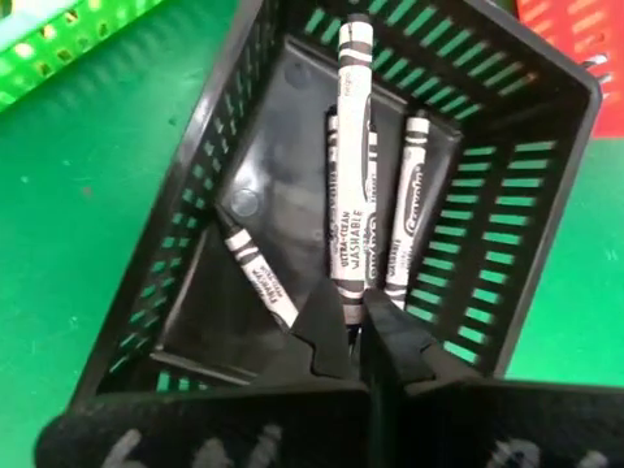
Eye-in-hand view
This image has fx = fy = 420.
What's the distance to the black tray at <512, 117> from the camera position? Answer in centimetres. 15.7
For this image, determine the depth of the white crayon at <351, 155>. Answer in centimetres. 11.2
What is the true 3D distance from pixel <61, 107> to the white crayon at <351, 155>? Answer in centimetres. 9.8
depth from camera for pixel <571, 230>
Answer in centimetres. 21.4
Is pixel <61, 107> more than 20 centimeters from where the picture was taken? no
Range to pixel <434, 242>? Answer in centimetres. 17.3
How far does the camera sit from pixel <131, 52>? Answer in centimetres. 14.4
